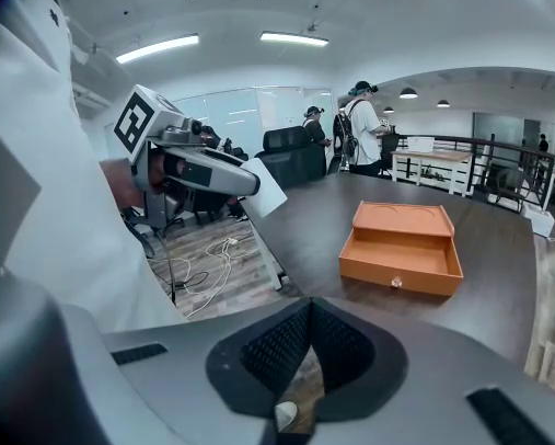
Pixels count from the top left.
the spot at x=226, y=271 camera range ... 172.5 centimetres.
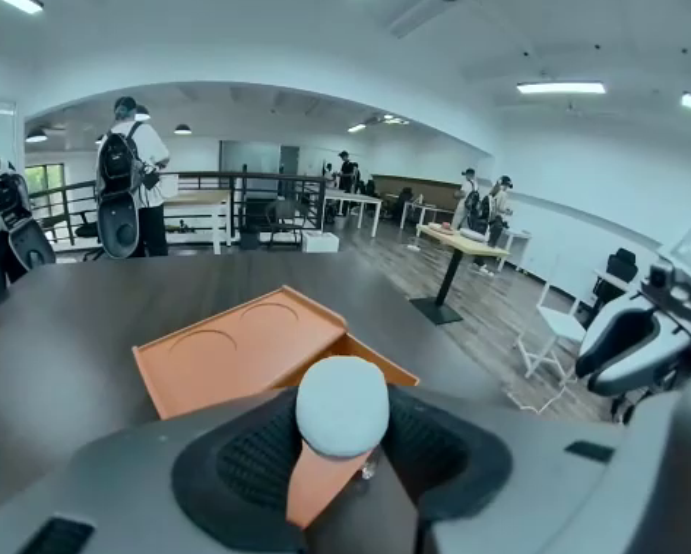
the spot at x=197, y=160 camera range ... 399.5 centimetres.
